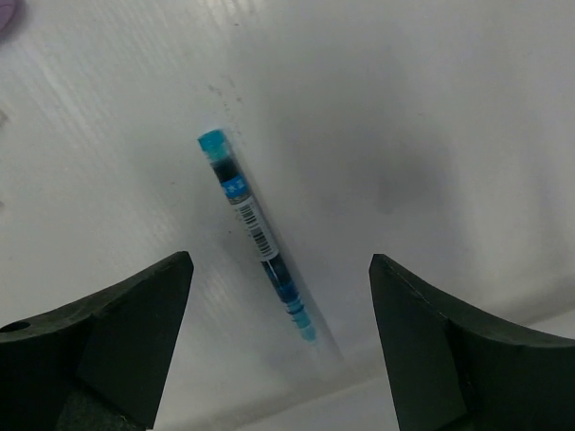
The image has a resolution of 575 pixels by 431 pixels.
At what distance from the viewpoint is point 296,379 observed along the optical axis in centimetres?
21.1

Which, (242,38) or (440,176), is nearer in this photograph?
(242,38)

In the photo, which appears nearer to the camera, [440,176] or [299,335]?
[440,176]

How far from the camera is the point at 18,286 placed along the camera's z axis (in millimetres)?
176

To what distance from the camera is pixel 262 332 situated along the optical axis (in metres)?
0.195

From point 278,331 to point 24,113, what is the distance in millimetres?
148

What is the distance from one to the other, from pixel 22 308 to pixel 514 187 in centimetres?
24.0

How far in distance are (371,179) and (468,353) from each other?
0.340 ft

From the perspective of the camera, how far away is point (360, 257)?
0.177 m

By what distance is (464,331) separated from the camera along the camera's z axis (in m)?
0.071

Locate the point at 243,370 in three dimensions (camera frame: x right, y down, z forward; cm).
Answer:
(-2.4, 8.6, 20.6)

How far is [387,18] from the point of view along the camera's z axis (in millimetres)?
133

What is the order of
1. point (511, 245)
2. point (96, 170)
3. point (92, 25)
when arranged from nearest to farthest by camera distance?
point (92, 25), point (96, 170), point (511, 245)

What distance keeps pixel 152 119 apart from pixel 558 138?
0.558ft

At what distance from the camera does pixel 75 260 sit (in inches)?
6.73

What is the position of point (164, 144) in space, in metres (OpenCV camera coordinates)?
(-0.049, -0.029, 0.150)

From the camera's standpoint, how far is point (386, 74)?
142 millimetres

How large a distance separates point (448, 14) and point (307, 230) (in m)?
0.102

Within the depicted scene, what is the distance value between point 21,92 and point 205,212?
8.2 centimetres

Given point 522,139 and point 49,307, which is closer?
point 522,139

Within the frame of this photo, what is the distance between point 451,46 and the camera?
0.139 m

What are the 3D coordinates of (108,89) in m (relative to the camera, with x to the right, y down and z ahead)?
(-0.067, -0.047, 0.140)

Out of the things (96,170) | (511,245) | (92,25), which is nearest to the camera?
(92,25)
